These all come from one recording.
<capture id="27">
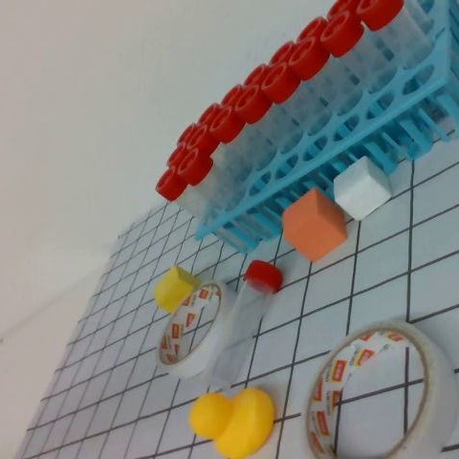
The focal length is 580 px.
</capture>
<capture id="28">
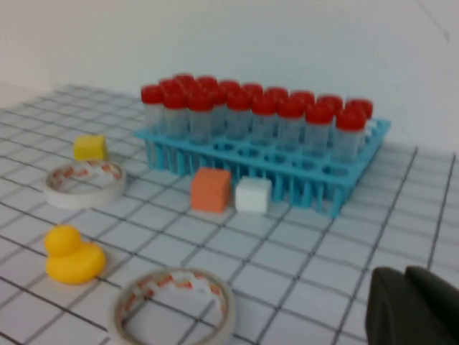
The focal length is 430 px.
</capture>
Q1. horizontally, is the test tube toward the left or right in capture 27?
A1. right

